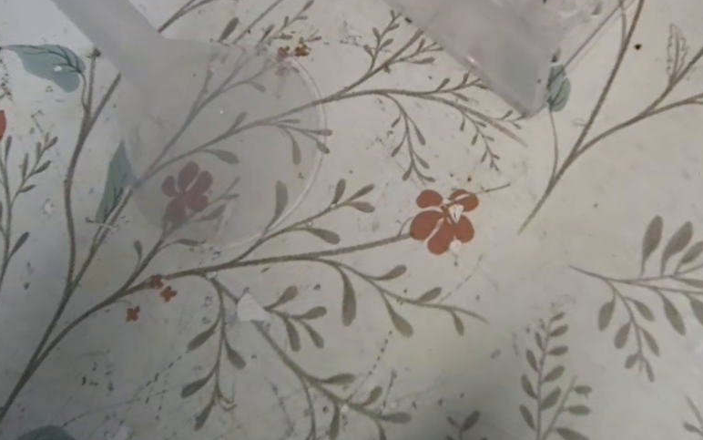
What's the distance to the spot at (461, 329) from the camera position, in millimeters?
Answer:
160 mm
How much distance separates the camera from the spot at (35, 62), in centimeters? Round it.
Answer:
21 cm
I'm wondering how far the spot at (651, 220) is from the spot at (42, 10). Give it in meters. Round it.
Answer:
0.20 m
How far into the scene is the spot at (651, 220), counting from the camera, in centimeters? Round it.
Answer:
16 cm
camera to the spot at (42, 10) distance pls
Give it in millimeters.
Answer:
212 mm
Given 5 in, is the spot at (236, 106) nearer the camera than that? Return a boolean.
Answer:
false
